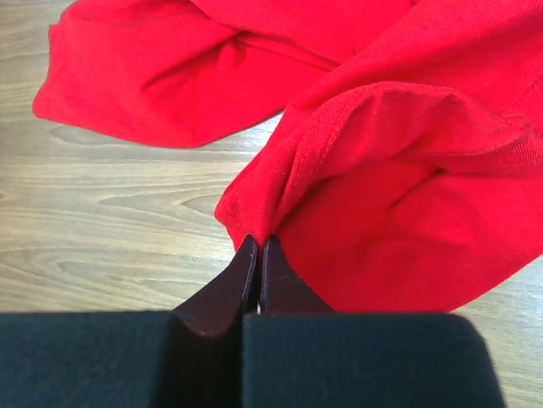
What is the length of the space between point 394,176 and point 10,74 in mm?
418

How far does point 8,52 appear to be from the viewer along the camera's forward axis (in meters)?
0.412

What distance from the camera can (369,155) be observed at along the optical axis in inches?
7.04

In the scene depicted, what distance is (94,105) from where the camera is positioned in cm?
34.2

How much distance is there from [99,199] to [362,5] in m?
0.285

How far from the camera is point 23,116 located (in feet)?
1.347

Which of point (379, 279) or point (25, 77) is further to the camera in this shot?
point (25, 77)

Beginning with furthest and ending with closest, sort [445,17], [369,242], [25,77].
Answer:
[25,77] > [369,242] > [445,17]

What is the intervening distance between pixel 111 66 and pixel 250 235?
0.773 ft

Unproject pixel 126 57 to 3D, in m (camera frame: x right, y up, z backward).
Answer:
(-0.113, 0.114, -0.302)

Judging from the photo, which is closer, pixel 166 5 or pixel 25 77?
pixel 166 5

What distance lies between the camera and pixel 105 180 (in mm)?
367

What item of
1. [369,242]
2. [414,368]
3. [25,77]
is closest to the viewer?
[414,368]

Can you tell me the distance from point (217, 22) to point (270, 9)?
1.86 inches

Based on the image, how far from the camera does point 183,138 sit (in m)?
0.315

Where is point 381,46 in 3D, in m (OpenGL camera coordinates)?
(0.055, 0.079, -0.193)

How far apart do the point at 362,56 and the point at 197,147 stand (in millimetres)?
166

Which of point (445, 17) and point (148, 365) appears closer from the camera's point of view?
point (148, 365)

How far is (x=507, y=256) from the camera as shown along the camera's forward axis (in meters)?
0.211

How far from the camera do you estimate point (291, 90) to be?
0.893 ft

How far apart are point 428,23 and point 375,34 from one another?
47 mm

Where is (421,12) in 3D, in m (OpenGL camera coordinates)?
(0.076, 0.096, -0.191)

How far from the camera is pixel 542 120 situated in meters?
0.203
